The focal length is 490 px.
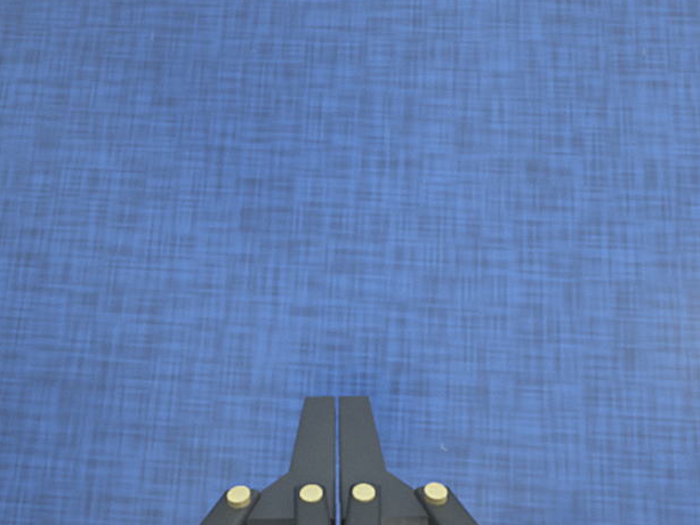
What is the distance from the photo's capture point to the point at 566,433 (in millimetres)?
196

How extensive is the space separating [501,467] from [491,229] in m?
0.096

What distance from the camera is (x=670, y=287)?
20.3cm

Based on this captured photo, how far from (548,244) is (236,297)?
13.4 centimetres

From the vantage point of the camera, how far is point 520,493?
0.631ft

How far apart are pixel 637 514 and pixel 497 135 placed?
0.162m

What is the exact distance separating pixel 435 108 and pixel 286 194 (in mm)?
77

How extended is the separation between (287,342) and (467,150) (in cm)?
11.4

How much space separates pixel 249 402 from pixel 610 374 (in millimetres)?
147

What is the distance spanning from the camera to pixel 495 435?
0.643 feet

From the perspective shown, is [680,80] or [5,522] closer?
[5,522]

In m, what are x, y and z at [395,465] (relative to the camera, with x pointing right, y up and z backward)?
(0.018, -0.081, -0.195)

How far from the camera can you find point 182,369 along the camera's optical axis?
203mm

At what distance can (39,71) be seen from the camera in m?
0.225

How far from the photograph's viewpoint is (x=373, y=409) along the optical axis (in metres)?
0.199

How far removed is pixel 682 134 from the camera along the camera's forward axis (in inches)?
8.40

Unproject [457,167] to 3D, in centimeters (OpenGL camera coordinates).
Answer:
(4.7, 4.2, -21.3)

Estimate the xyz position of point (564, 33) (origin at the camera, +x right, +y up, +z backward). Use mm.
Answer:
(97, 104, -222)

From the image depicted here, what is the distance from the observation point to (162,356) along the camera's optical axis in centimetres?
20.4

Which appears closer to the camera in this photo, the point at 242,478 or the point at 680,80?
the point at 242,478
